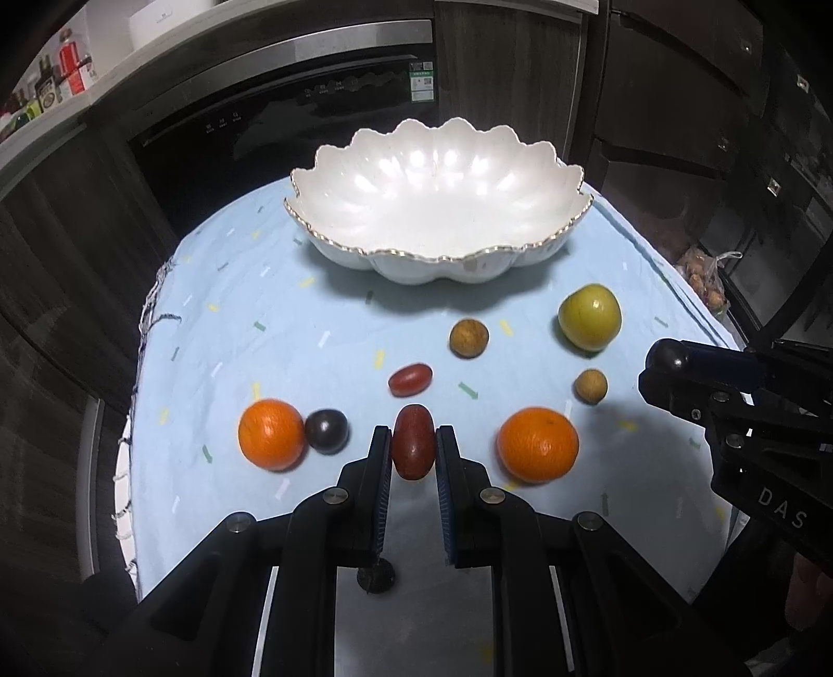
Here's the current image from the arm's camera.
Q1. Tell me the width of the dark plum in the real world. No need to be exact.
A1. ~0.03m

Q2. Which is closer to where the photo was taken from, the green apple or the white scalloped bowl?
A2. The green apple

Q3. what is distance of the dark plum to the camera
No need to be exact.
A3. ~0.18m

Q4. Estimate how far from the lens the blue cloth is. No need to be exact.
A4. ~0.26m

